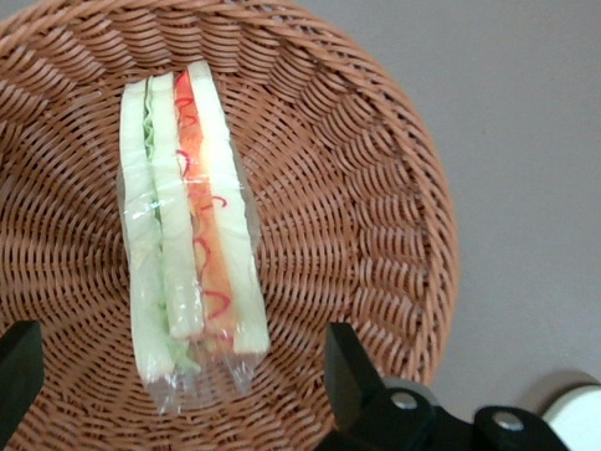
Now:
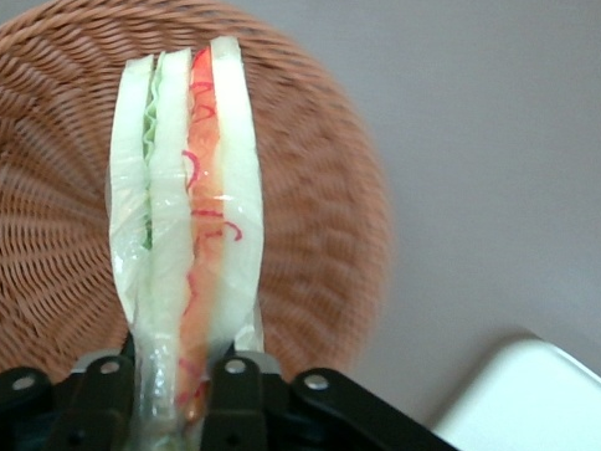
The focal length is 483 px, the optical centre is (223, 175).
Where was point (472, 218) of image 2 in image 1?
[530, 248]
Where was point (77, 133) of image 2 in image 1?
[96, 143]
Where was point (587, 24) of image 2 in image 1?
out of view
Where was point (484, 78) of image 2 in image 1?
[546, 95]
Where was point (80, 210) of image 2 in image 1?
[95, 232]
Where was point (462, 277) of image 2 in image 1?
[519, 314]
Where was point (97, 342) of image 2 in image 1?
[108, 387]
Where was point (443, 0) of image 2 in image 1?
[505, 8]
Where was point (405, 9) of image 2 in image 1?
[463, 16]
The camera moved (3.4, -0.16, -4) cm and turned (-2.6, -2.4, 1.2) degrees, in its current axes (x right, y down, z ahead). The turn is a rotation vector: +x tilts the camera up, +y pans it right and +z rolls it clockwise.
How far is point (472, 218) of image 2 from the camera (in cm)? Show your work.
Same point in image 1: (530, 248)
Lens distortion: small
Corrected for the turn = (530, 248) rotated by (2.6, 2.4, -1.2) degrees = (559, 221)
Disparity in x = 559 − 472 = 87 px
Pixels from centre = 559 − 223 = 336 px
Depth = (focal length × move right − pixels from centre × move ahead) / disparity = (483 × 3.4 − 336 × (-4)) / 87 = (1642.2 − (-1344)) / 87 = 2986.2 / 87 = 34.3 cm
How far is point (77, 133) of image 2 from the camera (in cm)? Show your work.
Same point in image 1: (96, 143)
Lens distortion: small
Corrected for the turn = (96, 143) rotated by (2.6, 2.4, -1.2) degrees = (116, 124)
Disparity in x = 116 − 77 = 39 px
Pixels from centre = 116 − 223 = -107 px
Depth = (focal length × move right − pixels from centre × move ahead) / disparity = (483 × 3.4 − (-107) × (-4)) / 39 = (1642.2 − 428) / 39 = 1214.2 / 39 = 31.1 cm
